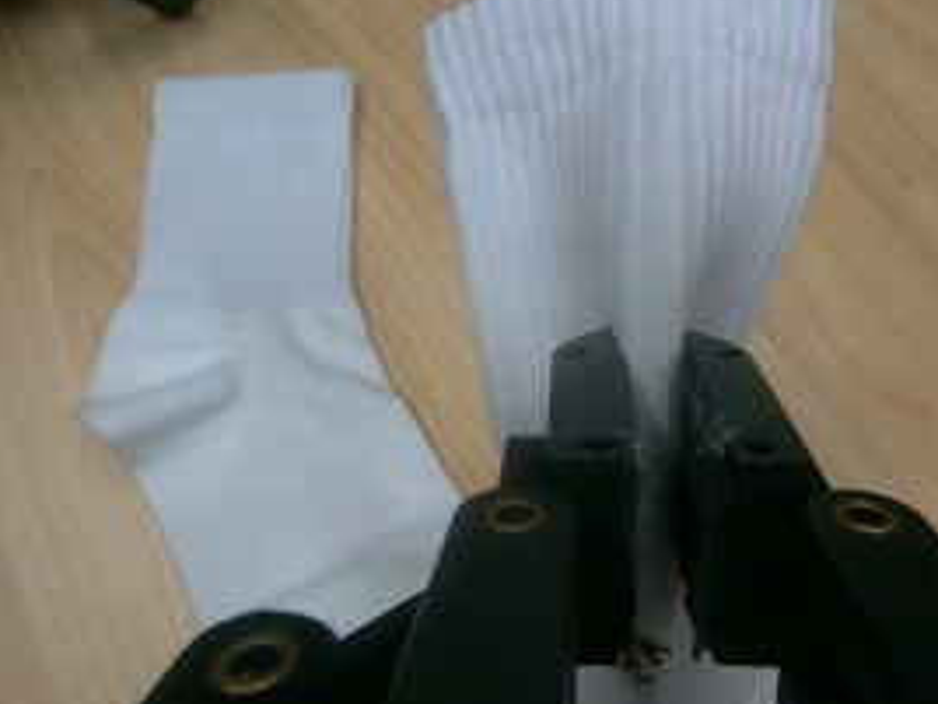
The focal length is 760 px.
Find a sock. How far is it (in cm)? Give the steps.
Location: (246, 411)
Edge pixels: (85, 400), (367, 328)
Size in the image = √((367 - 85)² + (400 - 328)²) = 291 px
Real size ≈ 8.8 cm
Distance from the camera = focal length · real size / size in the image = 760 · 8.8 / 291 = 23.0 cm
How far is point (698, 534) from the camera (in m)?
0.084
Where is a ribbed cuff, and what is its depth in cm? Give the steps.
Location: (246, 215)
Edge pixels: (148, 189), (351, 189)
Size in the image = 351 - 148 = 203 px
Real size ≈ 7.0 cm
Distance from the camera = focal length · real size / size in the image = 760 · 7.0 / 203 = 26.2 cm
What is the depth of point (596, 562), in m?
0.079
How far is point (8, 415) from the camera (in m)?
0.234
